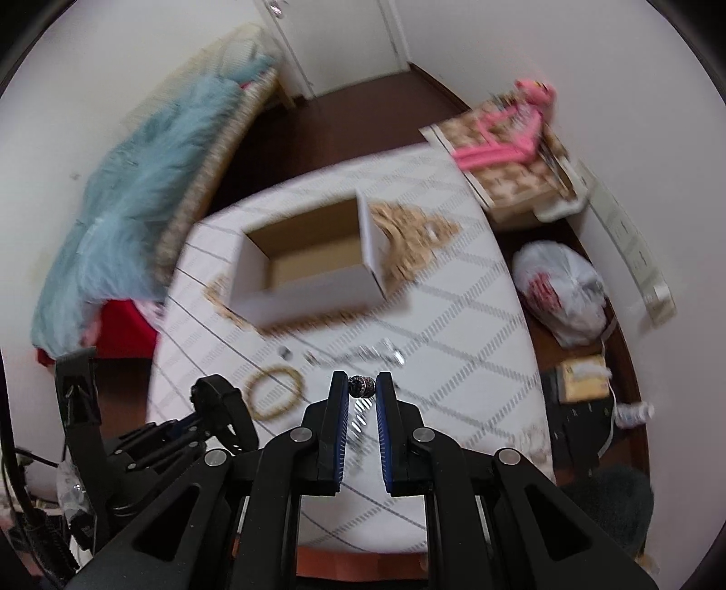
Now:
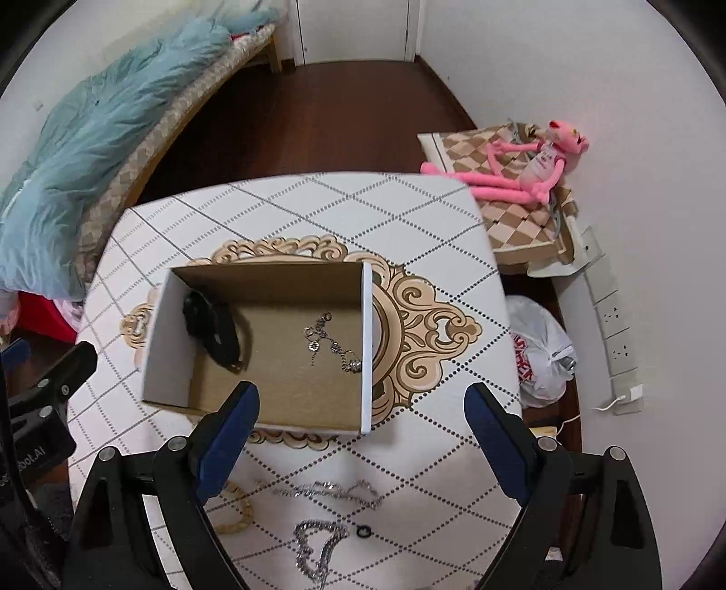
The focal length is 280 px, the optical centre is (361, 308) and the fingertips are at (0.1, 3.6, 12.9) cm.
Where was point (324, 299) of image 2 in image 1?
[346, 230]
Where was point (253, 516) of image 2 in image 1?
[304, 393]
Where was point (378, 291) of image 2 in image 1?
[383, 221]
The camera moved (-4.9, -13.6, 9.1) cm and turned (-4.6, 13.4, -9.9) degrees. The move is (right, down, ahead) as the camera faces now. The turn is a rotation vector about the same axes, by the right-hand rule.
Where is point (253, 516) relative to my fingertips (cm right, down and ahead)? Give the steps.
Match in image 1: (304, 393)
Lens distortion: too large to triangulate
Depth by eye: about 18.6 cm
Right of the camera: about -9.7 cm
Down from the camera: about 18.7 cm
From the fingertips = (right, down, depth) - fingertips = (-9.7, 18.7, 18.6) - (0.1, 3.6, 12.9) = (-9.8, 15.1, 5.7) cm
Would closing now pinch that exact spot? no
